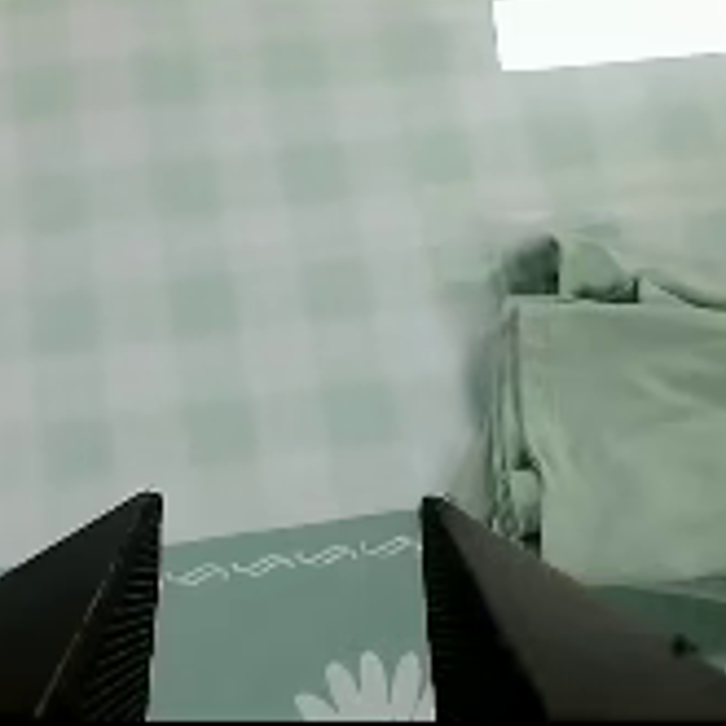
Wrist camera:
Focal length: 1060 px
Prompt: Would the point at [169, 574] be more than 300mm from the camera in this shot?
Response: Yes

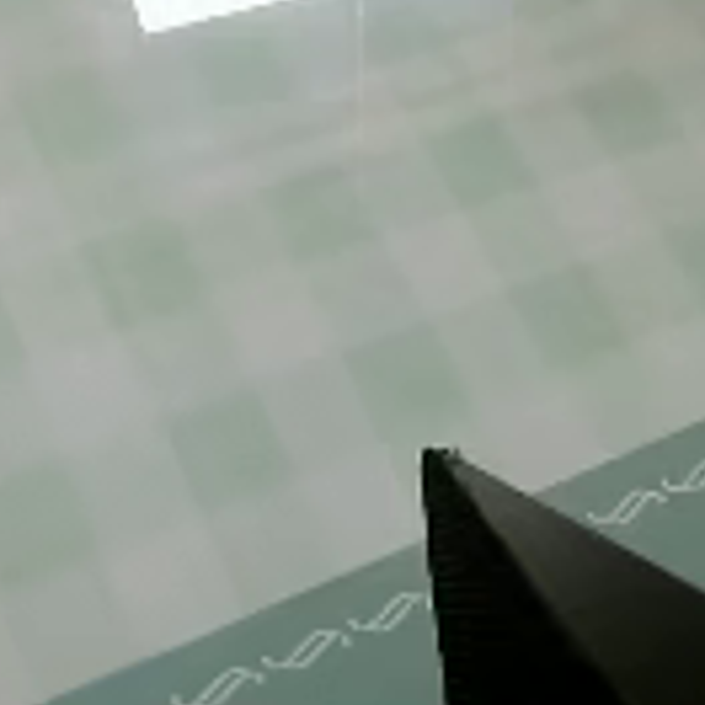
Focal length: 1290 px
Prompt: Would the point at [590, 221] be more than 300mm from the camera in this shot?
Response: Yes

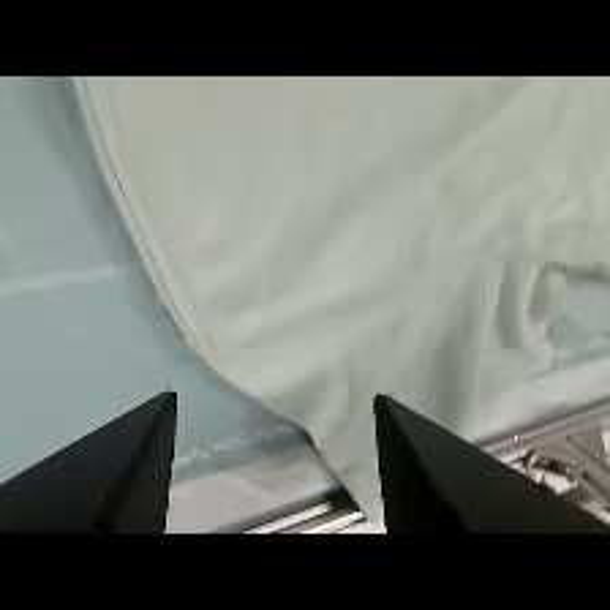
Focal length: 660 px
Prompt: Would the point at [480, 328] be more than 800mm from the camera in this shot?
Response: No

